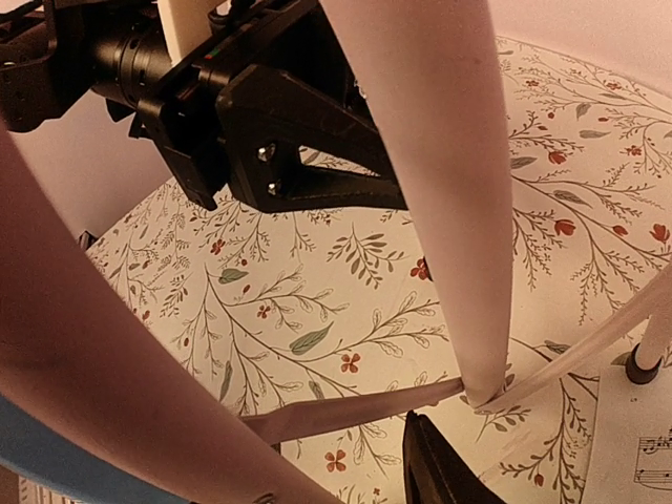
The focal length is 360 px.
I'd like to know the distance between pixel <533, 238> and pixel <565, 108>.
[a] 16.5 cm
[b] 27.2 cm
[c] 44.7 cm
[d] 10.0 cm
[a] 16.5 cm

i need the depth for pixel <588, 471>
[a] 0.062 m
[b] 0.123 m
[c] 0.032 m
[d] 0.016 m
[b] 0.123 m

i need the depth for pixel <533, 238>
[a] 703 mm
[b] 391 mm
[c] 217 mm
[c] 217 mm

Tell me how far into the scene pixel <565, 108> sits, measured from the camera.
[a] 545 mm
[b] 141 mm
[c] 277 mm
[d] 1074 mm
[c] 277 mm

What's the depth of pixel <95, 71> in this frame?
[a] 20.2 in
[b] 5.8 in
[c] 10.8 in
[b] 5.8 in

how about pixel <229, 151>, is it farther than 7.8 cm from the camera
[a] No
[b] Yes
[b] Yes

